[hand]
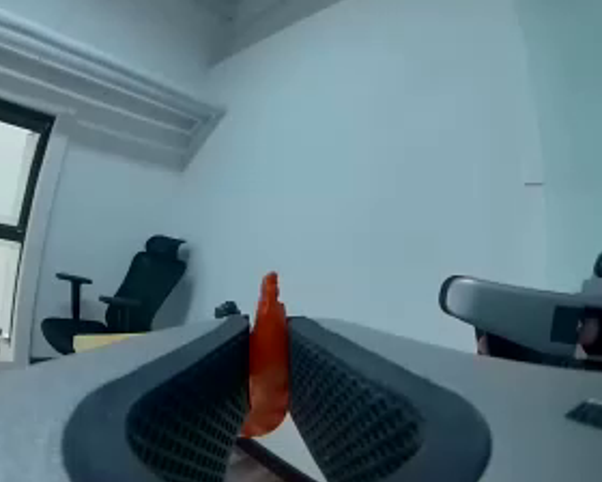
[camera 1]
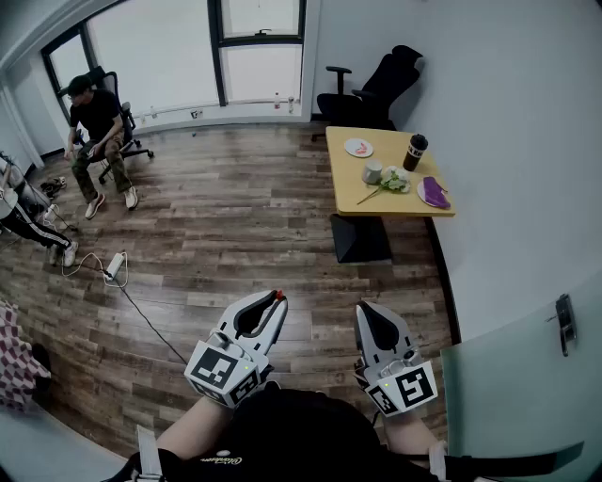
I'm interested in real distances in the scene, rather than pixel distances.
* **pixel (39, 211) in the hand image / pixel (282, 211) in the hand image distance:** 1.6 metres.
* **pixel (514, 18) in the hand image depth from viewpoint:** 0.9 metres.
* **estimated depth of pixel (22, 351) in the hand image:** 1.8 metres.
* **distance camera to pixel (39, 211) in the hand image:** 1.8 metres.
